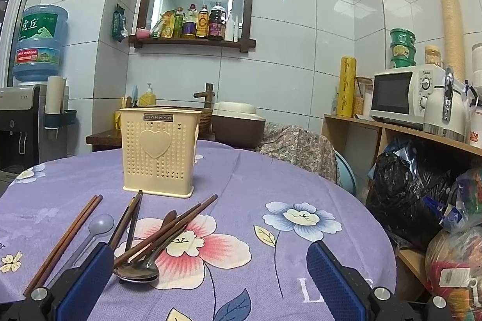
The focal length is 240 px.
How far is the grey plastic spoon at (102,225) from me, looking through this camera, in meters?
Roughly 0.294 meters.
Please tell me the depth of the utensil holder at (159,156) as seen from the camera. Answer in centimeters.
Close to 41.6 centimeters.
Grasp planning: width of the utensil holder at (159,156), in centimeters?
The utensil holder at (159,156): about 13.6 centimeters.
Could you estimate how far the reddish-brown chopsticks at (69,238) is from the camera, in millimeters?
I'd estimate 261 millimeters.
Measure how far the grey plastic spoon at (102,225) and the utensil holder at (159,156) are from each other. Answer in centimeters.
Looks like 16.6 centimeters.
